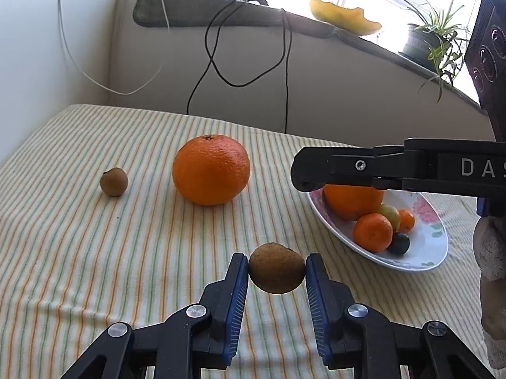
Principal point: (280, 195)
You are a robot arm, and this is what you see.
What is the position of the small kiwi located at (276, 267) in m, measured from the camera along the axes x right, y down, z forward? 0.000, 0.034, 0.117
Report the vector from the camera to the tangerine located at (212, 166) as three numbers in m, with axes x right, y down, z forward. -0.054, -0.022, 0.213
